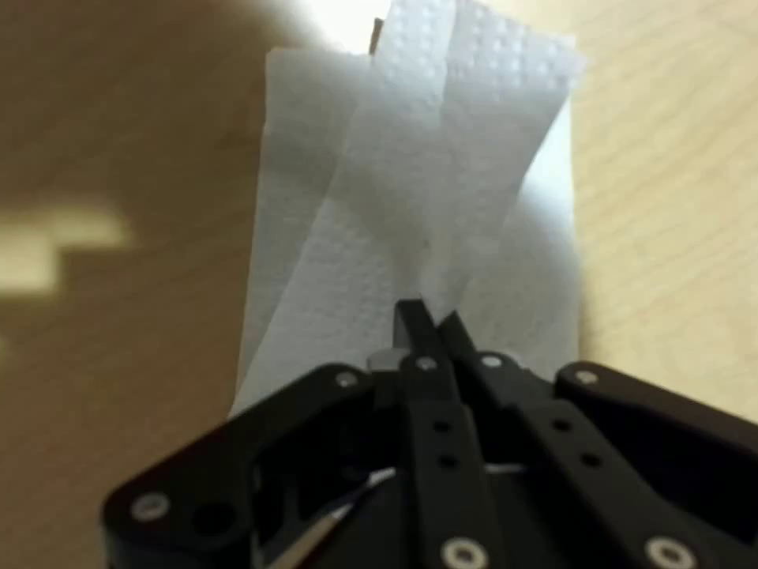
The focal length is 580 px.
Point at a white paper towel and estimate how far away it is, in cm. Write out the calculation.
Position in the image: (463, 96)
Opposite edges: (259, 204), (569, 209)
Size in the image = sqrt((569 - 259)**2 + (209 - 204)**2) = 310 px
Actual size ~ 9.8 cm
Depth = focal length * actual size / size in the image = 580 * 9.8 / 310 = 18.3 cm
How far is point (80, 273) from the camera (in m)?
0.184
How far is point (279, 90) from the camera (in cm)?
17.2
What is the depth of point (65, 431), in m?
0.197
